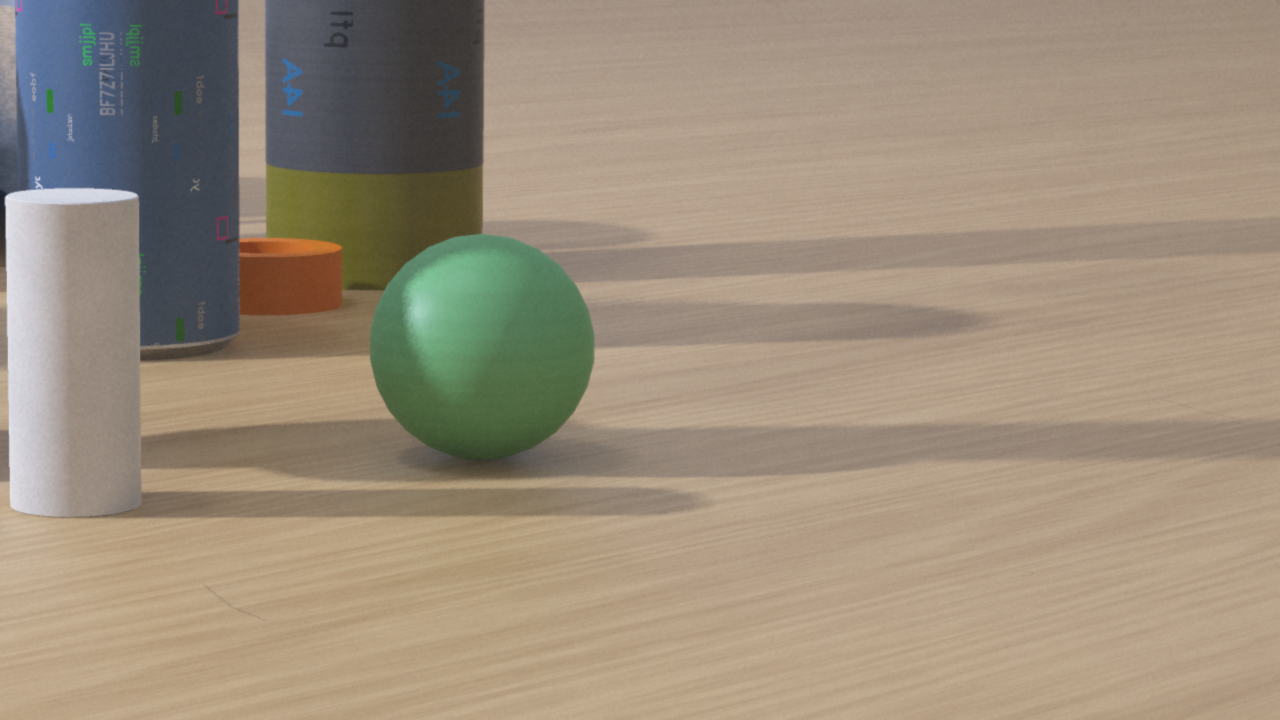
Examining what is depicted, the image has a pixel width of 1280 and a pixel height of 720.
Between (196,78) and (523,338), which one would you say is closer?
(523,338)

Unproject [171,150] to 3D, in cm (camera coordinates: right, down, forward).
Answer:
(-13.7, -6.1, 99.1)

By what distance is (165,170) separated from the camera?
3.252 ft

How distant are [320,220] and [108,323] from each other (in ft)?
1.257

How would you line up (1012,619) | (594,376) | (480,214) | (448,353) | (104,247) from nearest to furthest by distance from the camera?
(1012,619), (104,247), (448,353), (594,376), (480,214)

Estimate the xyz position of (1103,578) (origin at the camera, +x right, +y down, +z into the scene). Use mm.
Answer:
(100, 47, 732)

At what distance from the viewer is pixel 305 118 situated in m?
1.153

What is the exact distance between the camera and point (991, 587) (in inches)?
28.41

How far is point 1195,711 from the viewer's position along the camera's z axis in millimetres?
623

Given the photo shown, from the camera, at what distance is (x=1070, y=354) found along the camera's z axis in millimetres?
1039

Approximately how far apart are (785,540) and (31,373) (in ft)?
0.579

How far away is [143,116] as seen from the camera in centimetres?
98.6

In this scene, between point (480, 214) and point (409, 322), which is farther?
point (480, 214)

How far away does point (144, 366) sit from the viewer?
3.253 feet

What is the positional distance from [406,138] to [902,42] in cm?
137.2

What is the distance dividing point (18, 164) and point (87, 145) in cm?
3.4

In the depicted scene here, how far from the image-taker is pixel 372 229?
1.152 metres
